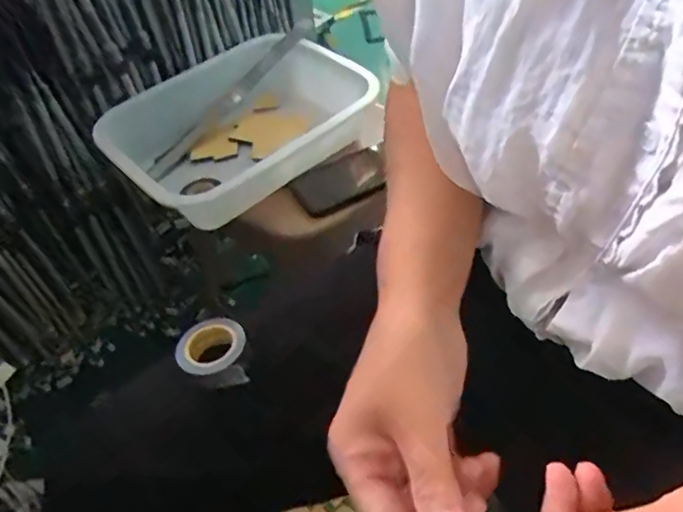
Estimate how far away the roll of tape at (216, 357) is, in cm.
39.9
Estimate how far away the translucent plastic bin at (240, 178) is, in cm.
75.6
